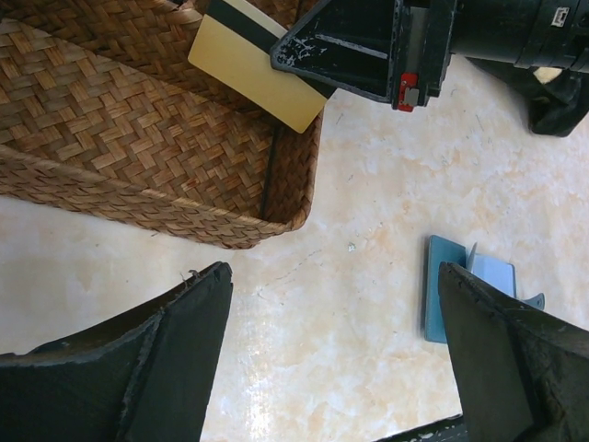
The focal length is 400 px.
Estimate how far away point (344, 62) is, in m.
0.218
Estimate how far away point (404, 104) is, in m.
0.196
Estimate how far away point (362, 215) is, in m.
0.370
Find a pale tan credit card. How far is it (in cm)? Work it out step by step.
Location: (239, 32)
Endpoints: (202, 22), (326, 101)
Apparent size = sqrt((326 - 202)^2 + (101 - 22)^2) = 147 px
Real size: about 8.3 cm
Distance = focal length * real size / apparent size = 400 * 8.3 / 147 = 22.6 cm
